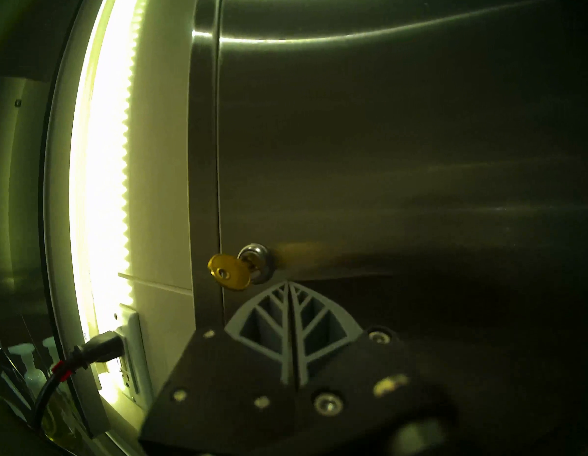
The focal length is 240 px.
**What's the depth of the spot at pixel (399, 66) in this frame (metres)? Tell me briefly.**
The distance from the camera to the spot at pixel (399, 66) is 0.09 m.

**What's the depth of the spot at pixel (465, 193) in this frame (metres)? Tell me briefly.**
The distance from the camera to the spot at pixel (465, 193) is 0.08 m.

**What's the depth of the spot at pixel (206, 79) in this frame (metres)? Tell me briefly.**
The distance from the camera to the spot at pixel (206, 79) is 0.14 m.

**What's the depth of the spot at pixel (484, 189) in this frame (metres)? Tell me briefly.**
The distance from the camera to the spot at pixel (484, 189) is 0.08 m.

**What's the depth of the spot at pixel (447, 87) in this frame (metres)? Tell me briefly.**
The distance from the camera to the spot at pixel (447, 87) is 0.08 m.

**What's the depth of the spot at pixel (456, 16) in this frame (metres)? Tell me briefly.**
The distance from the camera to the spot at pixel (456, 16) is 0.08 m.

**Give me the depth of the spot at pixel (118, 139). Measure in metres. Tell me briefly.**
The distance from the camera to the spot at pixel (118, 139) is 0.20 m.

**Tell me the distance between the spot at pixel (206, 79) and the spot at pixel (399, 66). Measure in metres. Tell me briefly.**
Between the spot at pixel (206, 79) and the spot at pixel (399, 66), the distance is 0.11 m.

